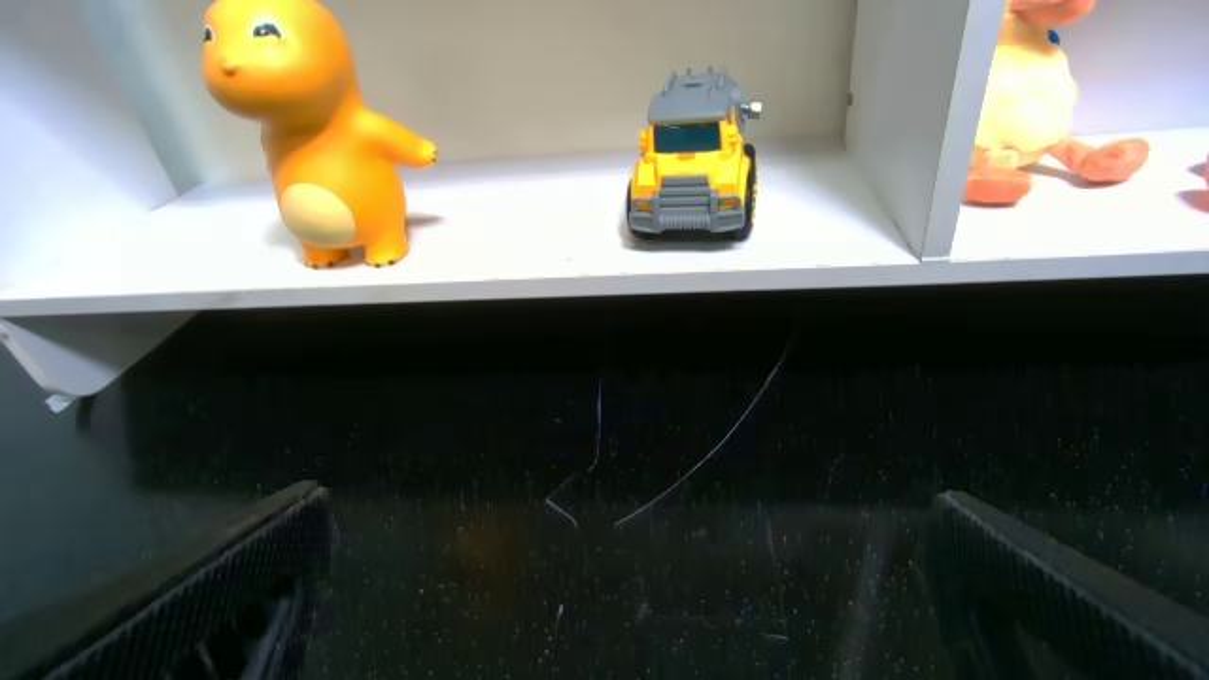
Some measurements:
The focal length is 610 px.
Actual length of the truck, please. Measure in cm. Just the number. 8.2
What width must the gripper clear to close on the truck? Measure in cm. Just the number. 5.6
